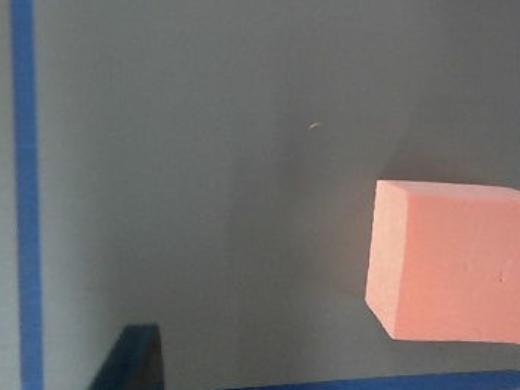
How far past the fingertips, in the pointing direction, is the orange block near x=458, y=259, in m? -> 0.113 m.
The orange block near x=458, y=259, left or right of the fingertips, and how much, in m? -> Right 0.041 m.
